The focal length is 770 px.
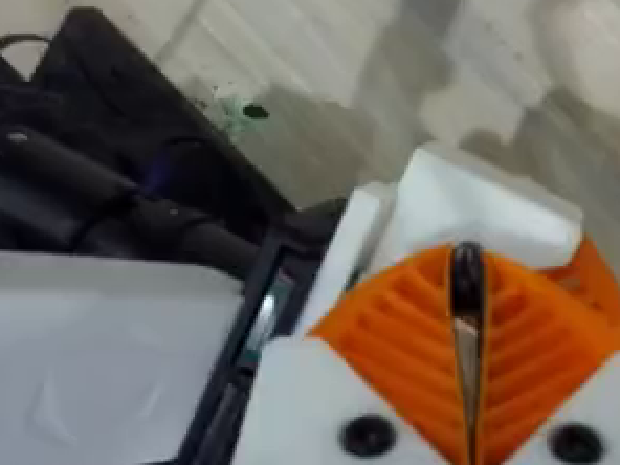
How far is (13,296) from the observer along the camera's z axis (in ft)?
0.58

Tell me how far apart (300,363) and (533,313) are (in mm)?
46

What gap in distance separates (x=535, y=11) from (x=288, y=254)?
20.1 cm

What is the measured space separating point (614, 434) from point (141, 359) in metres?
0.13

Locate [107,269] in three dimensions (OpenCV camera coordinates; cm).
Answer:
(-4.9, 0.9, 20.2)

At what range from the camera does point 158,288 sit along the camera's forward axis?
0.671ft

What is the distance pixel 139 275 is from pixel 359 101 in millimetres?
219

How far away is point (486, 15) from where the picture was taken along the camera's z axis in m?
0.35

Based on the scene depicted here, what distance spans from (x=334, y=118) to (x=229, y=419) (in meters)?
0.21

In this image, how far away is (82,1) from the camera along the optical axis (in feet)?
1.51

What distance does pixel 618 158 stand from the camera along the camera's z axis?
1.129 ft

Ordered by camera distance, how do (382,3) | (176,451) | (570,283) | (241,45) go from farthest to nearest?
(241,45)
(382,3)
(176,451)
(570,283)

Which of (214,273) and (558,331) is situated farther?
(214,273)

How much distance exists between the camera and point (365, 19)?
0.39 m

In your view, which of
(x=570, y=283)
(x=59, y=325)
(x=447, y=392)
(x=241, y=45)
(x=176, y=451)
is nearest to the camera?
(x=447, y=392)

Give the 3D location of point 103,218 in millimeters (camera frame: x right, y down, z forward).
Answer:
(-62, -4, 251)

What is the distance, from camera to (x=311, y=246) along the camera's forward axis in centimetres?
21.3

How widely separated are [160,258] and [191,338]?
0.04m

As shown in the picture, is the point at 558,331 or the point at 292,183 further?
the point at 292,183

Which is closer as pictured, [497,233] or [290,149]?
[497,233]

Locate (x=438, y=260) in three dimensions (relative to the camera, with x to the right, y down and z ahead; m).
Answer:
(0.028, 0.006, 0.164)

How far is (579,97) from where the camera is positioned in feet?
1.13

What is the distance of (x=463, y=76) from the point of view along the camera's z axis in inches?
14.52
